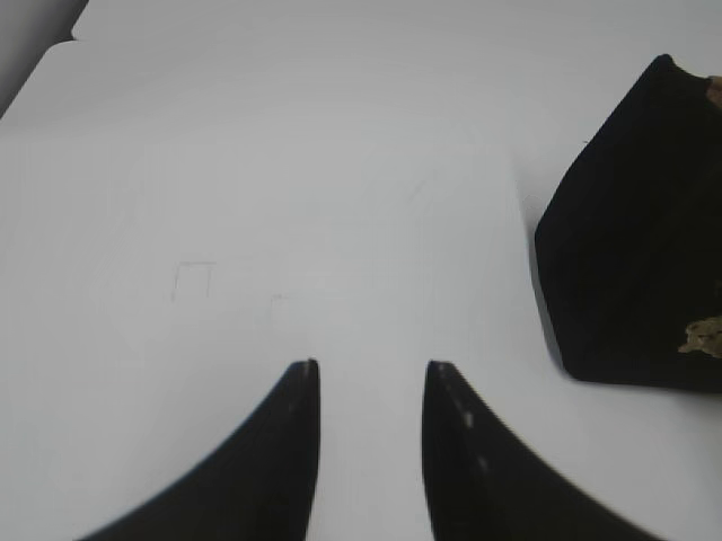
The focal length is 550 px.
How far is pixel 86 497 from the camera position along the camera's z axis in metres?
0.287

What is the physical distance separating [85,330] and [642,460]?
0.343 meters

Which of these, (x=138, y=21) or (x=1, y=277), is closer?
(x=1, y=277)

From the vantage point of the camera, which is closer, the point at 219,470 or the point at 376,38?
the point at 219,470

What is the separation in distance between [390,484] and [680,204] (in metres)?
0.213

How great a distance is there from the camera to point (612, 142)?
344mm

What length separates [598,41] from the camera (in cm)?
62.8

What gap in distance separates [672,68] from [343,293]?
0.777ft

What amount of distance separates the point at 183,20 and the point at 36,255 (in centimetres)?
33.5

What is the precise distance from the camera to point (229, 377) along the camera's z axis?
13.24 inches

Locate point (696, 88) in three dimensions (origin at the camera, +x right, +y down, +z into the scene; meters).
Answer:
(0.177, -0.089, 0.298)

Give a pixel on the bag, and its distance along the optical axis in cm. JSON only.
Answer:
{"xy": [632, 259], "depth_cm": 31.5}

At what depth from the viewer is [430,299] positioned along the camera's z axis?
1.256 ft

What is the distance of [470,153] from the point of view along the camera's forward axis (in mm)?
486

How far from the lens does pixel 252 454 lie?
0.263 ft

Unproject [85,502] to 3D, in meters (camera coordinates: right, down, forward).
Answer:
(-0.143, 0.127, 0.286)

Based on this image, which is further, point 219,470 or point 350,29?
point 350,29

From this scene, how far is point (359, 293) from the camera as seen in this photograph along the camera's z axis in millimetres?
382
